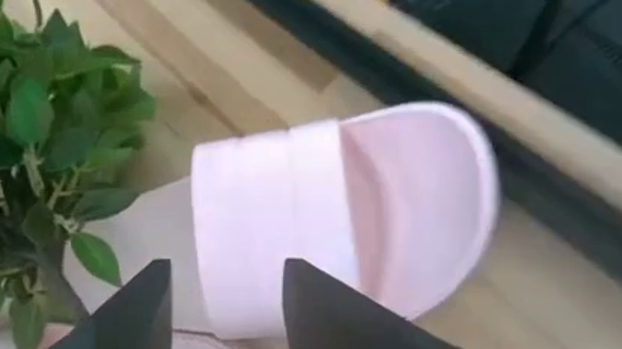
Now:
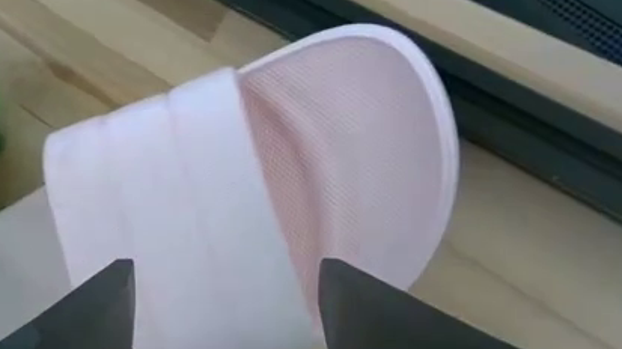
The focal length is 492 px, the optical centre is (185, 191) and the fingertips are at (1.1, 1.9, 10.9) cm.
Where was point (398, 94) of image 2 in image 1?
[457, 163]
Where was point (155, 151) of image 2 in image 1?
[273, 172]
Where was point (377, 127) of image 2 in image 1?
[437, 182]
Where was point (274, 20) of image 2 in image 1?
[372, 87]
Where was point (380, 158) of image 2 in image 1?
[436, 205]
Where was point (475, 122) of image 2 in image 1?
[520, 192]
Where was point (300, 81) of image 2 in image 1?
[385, 139]
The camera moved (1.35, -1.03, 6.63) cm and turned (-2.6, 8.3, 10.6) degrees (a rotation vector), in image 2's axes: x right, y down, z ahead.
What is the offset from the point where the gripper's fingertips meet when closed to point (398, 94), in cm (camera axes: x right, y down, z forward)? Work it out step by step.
Match in image 1: (457, 163)
Lens distortion: small
Corrected for the turn = (457, 163) rotated by (2.6, -8.3, -10.6) degrees = (361, 103)
Shift in x = 361 − 398 = -37 px
Pixels from centre = 361 − 185 = 176 px
Depth = (focal length × move right − pixels from centre × move ahead) ÷ shift = (492 × 1.35 − 176 × 6.63) ÷ (-37) = (664.2 − 1166.88) ÷ (-37) = -502.68 ÷ (-37) = 13.6 cm
Right of the camera = (x − centre x) × depth ÷ focal length = (398 − 185) × 13.6 ÷ 492 = 5.9 cm
Down from the camera = (y − centre y) × depth ÷ focal length = (94 − 191) × 13.6 ÷ 492 = -2.7 cm
From the fingertips = (right, down, depth) − fingertips = (5.9, -2.7, 13.6) − (1.1, 1.9, 10.9) = (4.8, -4.6, 2.7) cm
Between the fingers? no
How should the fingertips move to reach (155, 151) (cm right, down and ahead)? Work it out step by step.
Match in image 1: (273, 172)
Lens distortion: small
Corrected for the turn = (273, 172) rotated by (2.6, -8.3, -10.6) degrees = (194, 141)
Shift in x = 194 − 155 = 39 px
Pixels from centre = 194 − 185 = 9 px
Depth = (focal length × move right − pixels from centre × move ahead) ÷ shift = (492 × 1.35 − 9 × 6.63) ÷ 39 = (664.2 − 59.67) ÷ 39 = 604.53 ÷ 39 = 15.5 cm
Right of the camera = (x − centre x) × depth ÷ focal length = (155 − 185) × 15.5 ÷ 492 = -0.9 cm
Down from the camera = (y − centre y) × depth ÷ focal length = (151 − 191) × 15.5 ÷ 492 = -1.3 cm
From the fingertips = (right, down, depth) − fingertips = (-0.9, -1.3, 15.5) − (1.1, 1.9, 10.9) = (-2.0, -3.2, 4.6) cm
Between the fingers? no
